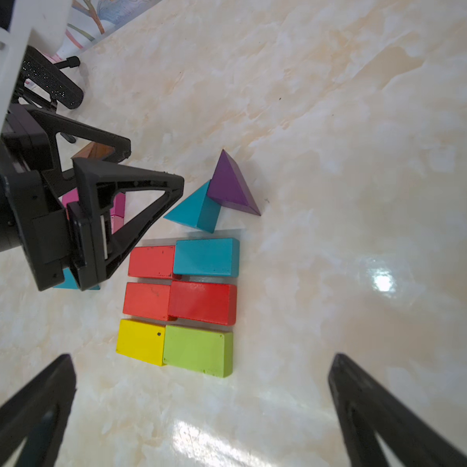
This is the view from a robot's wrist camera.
The green brick at (195, 349) lies at roughly 8.5 in from the camera.
The rectangle at (208, 257) lies at roughly 9.0 in from the camera.
The yellow brick at (141, 337) lies at roughly 9.8 in from the camera.
